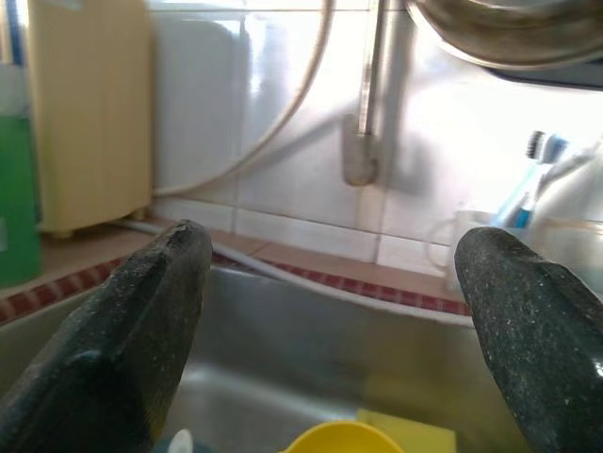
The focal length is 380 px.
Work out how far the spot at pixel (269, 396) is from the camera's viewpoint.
416 mm

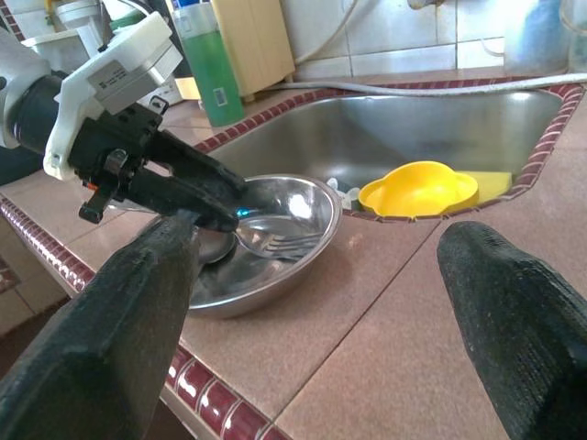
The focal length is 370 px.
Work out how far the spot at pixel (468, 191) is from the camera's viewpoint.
433 mm

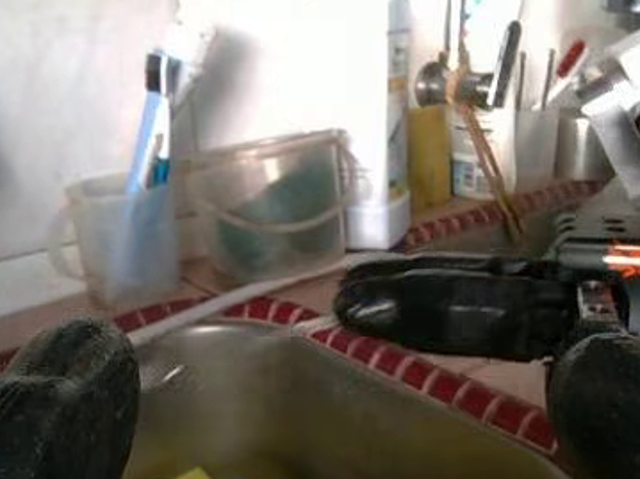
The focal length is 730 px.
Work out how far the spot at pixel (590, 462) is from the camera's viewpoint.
90 mm

